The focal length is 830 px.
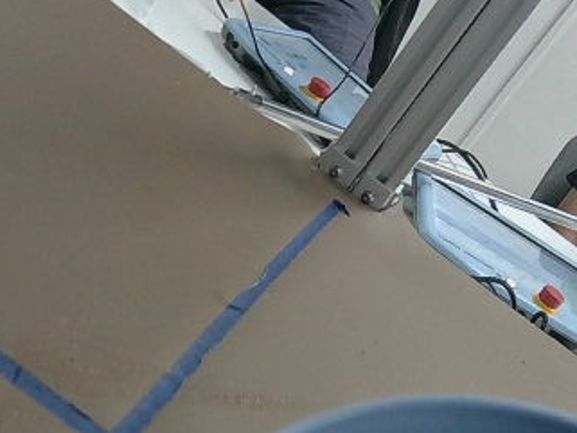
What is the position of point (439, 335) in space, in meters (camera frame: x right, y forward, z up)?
(0.105, 0.569, -0.083)

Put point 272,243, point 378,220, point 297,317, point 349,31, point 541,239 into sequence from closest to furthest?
point 297,317, point 272,243, point 378,220, point 541,239, point 349,31

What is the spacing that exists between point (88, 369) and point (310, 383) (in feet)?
0.413

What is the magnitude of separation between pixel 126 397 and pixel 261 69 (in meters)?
0.756

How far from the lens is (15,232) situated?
40.7cm

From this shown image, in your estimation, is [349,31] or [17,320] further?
[349,31]

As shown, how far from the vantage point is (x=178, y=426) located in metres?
0.361

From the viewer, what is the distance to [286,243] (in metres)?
0.550

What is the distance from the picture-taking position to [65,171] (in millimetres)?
474

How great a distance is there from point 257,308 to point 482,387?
0.576 feet

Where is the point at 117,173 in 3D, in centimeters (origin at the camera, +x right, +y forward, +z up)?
(-10.0, 50.3, 2.5)

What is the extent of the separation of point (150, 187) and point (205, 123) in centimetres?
13.4

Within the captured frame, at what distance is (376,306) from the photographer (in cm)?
55.0

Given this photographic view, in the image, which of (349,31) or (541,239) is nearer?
(541,239)

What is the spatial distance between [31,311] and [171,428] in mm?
79

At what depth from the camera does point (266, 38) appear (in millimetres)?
1144

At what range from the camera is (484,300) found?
658 mm

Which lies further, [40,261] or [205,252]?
[205,252]

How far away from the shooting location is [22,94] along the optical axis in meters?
0.516

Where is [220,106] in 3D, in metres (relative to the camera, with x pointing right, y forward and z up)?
(-0.053, 0.669, 0.086)

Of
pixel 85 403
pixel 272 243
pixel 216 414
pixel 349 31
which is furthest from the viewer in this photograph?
pixel 349 31

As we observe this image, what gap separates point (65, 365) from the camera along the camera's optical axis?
35.4 cm

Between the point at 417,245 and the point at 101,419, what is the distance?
1.241 ft
